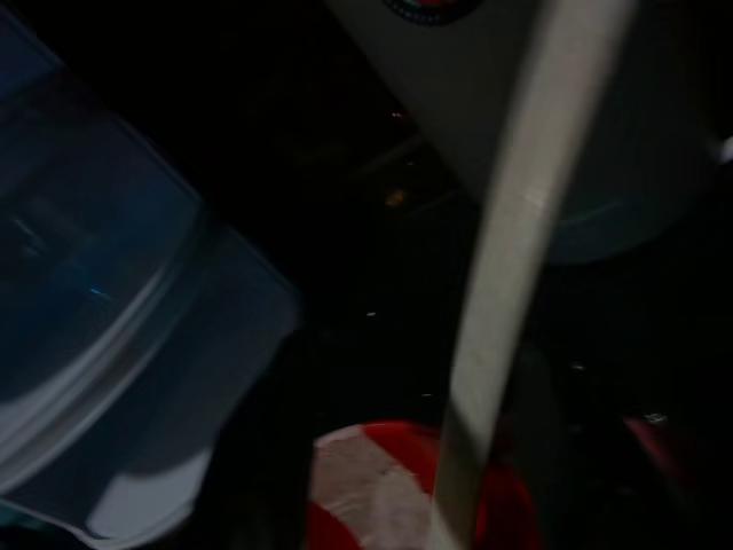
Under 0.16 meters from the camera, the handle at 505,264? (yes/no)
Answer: Yes
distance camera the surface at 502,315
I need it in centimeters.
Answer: 8.6 centimeters
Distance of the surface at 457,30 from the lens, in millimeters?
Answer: 174 millimeters
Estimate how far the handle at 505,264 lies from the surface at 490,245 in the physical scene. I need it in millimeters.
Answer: 4 millimeters
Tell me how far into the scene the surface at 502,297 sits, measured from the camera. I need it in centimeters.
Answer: 8.5 centimeters
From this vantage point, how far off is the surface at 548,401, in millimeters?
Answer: 80 millimeters
